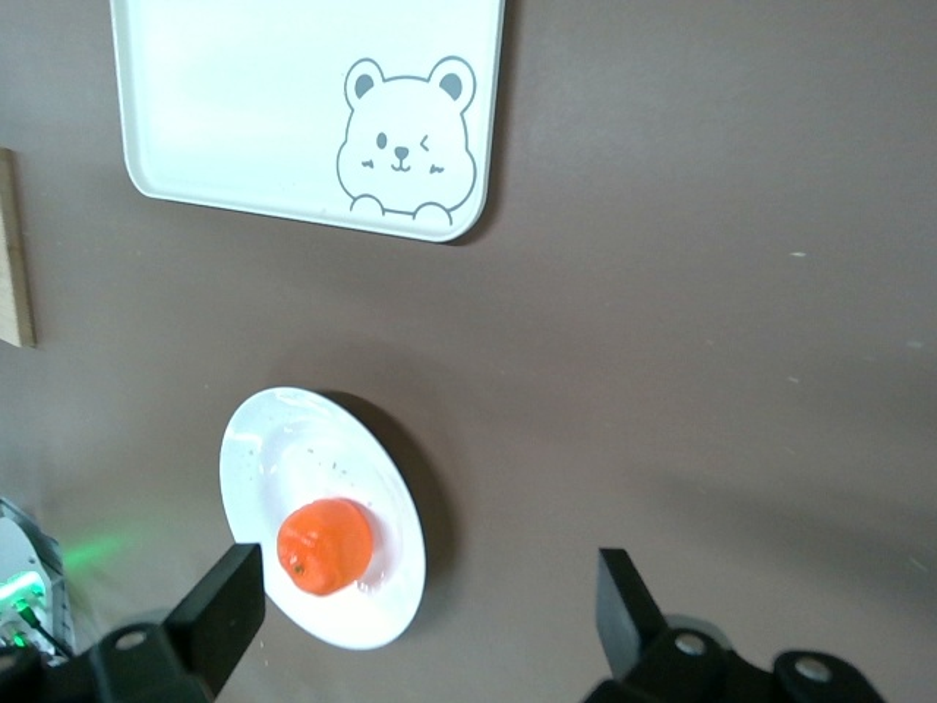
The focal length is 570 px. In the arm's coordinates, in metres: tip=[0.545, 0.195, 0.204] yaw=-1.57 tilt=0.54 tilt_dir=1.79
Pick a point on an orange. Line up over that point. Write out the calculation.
Orange: pixel (324, 541)
Spot straight below the gripper: (624, 384)
Gap right in the picture ≈ -0.205 m
Gap up in the picture ≈ -0.136 m
Picture right, in the arm's axes = (cos(yaw), sin(yaw)) = (cos(-1.57), sin(-1.57)) = (0.001, -1.000)
Picture up, in the arm's axes = (-sin(yaw), cos(yaw)) = (1.000, 0.001)
Move = gap right × picture right + gap up × picture up = -0.205 × (0.001, -1.000) + (-0.136) × (1.000, 0.001) = (-0.136, 0.205) m
New position = tip + move = (0.545, 0.195) + (-0.136, 0.205) = (0.409, 0.400) m
Length of the move = √((-0.136)² + 0.205²) = 0.246 m
Lined up to begin with (within 0.02 m)? 0.246 ≥ 0.02, so no
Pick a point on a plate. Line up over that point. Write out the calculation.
Plate: pixel (295, 450)
Spot straight below the gripper: (624, 384)
Gap right in the picture ≈ -0.279 m
Gap up in the picture ≈ -0.094 m
Picture right, in the arm's axes = (cos(yaw), sin(yaw)) = (cos(-1.57), sin(-1.57)) = (0.001, -1.000)
Picture up, in the arm's axes = (-sin(yaw), cos(yaw)) = (1.000, 0.001)
Move = gap right × picture right + gap up × picture up = -0.279 × (0.001, -1.000) + (-0.094) × (1.000, 0.001) = (-0.094, 0.279) m
New position = tip + move = (0.545, 0.195) + (-0.094, 0.279) = (0.451, 0.474) m
Length of the move = √((-0.094)² + 0.279²) = 0.294 m
Lined up to begin with (within 0.02 m)? 0.294 ≥ 0.02, so no
